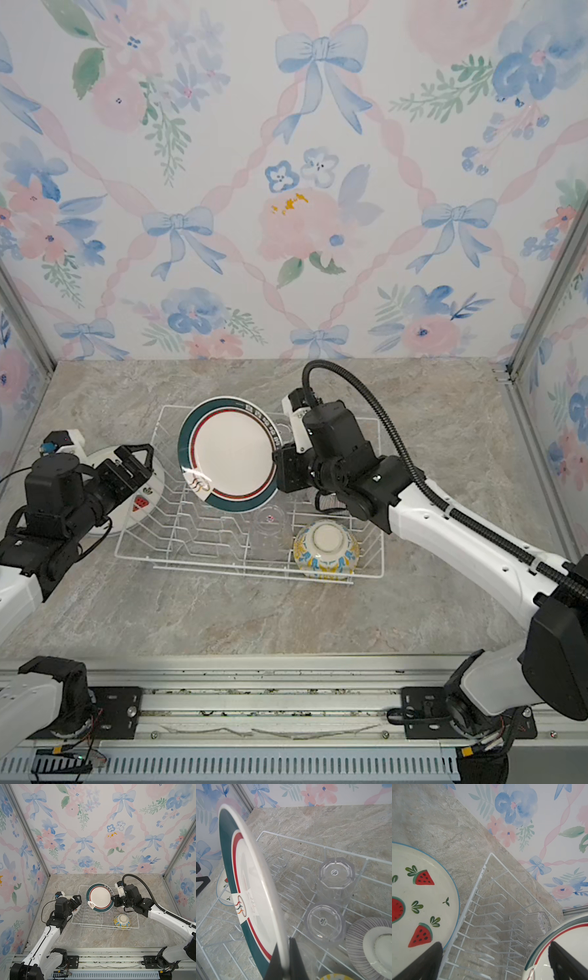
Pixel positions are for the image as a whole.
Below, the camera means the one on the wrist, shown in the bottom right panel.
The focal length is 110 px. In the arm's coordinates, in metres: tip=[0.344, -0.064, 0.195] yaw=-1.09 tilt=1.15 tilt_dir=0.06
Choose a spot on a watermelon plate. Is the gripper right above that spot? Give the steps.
Watermelon plate: at (392, 903)
Spot straight below the gripper: (430, 950)
Error right in the image ≈ -0.082 m
Error up in the image ≈ 0.064 m
Image right, in the arm's axes = (cos(yaw), sin(yaw)) = (cos(-1.09), sin(-1.09)) = (0.462, -0.887)
Image up, in the arm's axes = (-sin(yaw), cos(yaw)) = (0.887, 0.462)
Move = error right × image right + error up × image up = -0.082 × (0.462, -0.887) + 0.064 × (0.887, 0.462) = (0.019, 0.102) m
Goal = tip + move = (0.344, -0.064) + (0.019, 0.102) = (0.363, 0.038) m
Length of the move = √(0.019² + 0.102²) = 0.104 m
Lined up (within 0.02 m)? 0.104 ≥ 0.02, so no
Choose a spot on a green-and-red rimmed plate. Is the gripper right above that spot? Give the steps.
Green-and-red rimmed plate: at (587, 950)
Spot straight below the gripper: (430, 950)
Error right in the image ≈ 0.179 m
Error up in the image ≈ -0.003 m
Image right, in the arm's axes = (cos(yaw), sin(yaw)) = (cos(-1.09), sin(-1.09)) = (0.462, -0.887)
Image up, in the arm's axes = (-sin(yaw), cos(yaw)) = (0.887, 0.462)
Move = error right × image right + error up × image up = 0.179 × (0.462, -0.887) + (-0.003) × (0.887, 0.462) = (0.080, -0.160) m
Goal = tip + move = (0.344, -0.064) + (0.080, -0.160) = (0.424, -0.224) m
Length of the move = √(0.080² + (-0.160)²) = 0.179 m
Lined up (within 0.02 m)? 0.179 ≥ 0.02, so no
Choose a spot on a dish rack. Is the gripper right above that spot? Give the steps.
Dish rack: at (489, 879)
Spot straight below the gripper: (430, 950)
Error right in the image ≈ 0.137 m
Error up in the image ≈ 0.206 m
Image right, in the arm's axes = (cos(yaw), sin(yaw)) = (cos(-1.09), sin(-1.09)) = (0.462, -0.887)
Image up, in the arm's axes = (-sin(yaw), cos(yaw)) = (0.887, 0.462)
Move = error right × image right + error up × image up = 0.137 × (0.462, -0.887) + 0.206 × (0.887, 0.462) = (0.246, -0.026) m
Goal = tip + move = (0.344, -0.064) + (0.246, -0.026) = (0.590, -0.090) m
Length of the move = √(0.246² + (-0.026)²) = 0.247 m
Lined up (within 0.02 m)? 0.247 ≥ 0.02, so no
